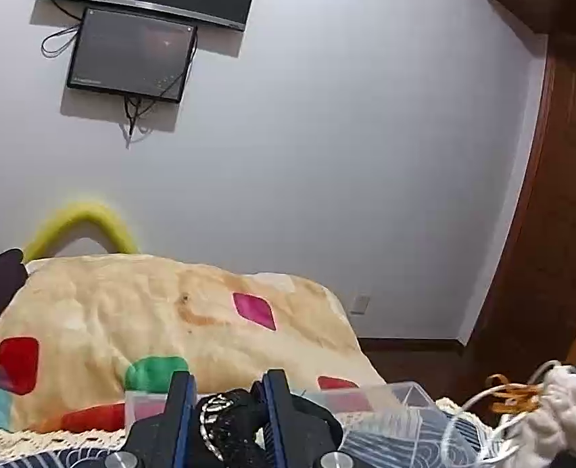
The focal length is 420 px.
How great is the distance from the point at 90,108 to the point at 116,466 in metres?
1.464

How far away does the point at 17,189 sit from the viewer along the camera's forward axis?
49.34 inches

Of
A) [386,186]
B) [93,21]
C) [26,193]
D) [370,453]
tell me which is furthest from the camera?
[386,186]

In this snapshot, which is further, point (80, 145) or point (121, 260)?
point (80, 145)

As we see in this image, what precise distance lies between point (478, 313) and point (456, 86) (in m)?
1.327

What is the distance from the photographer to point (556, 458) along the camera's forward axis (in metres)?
0.157

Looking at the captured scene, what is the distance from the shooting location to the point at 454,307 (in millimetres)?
2346

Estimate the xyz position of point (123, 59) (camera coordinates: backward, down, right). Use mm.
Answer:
(-1221, -597, -523)

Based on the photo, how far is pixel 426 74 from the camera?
1.790m

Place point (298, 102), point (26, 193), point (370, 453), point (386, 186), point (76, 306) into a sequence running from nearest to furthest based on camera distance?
1. point (370, 453)
2. point (76, 306)
3. point (26, 193)
4. point (298, 102)
5. point (386, 186)

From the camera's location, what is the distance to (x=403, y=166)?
1.883 meters

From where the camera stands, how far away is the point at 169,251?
1.562m

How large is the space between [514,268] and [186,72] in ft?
6.502

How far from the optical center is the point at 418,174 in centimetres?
193.3

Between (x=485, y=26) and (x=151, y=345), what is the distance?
222.9cm

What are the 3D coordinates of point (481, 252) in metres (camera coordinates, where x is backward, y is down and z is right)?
(-2.297, 0.084, 1.158)

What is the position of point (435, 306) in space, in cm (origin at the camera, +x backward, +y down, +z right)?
(-227.1, 39.3, 86.0)

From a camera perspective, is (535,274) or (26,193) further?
(535,274)

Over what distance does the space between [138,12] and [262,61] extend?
498 millimetres

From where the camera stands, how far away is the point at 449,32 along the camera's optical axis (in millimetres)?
1783

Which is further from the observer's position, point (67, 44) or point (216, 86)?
point (216, 86)

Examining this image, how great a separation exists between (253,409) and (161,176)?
1460mm

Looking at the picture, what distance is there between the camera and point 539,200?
80.54 inches
